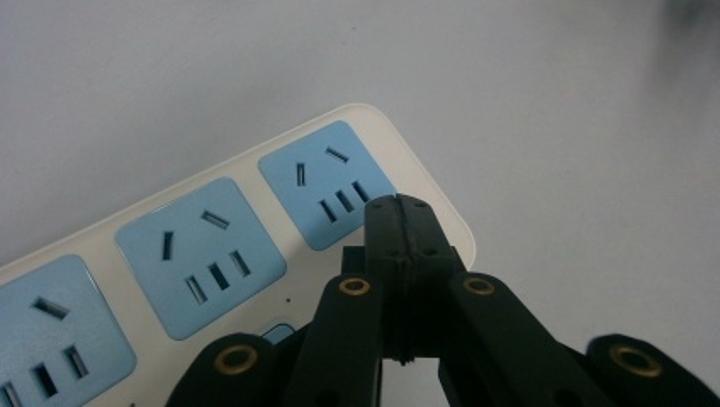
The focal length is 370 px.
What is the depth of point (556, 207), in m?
0.173
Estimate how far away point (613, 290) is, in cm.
16.5
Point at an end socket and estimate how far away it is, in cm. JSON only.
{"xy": [328, 182], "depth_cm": 11.6}
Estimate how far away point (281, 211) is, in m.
0.109
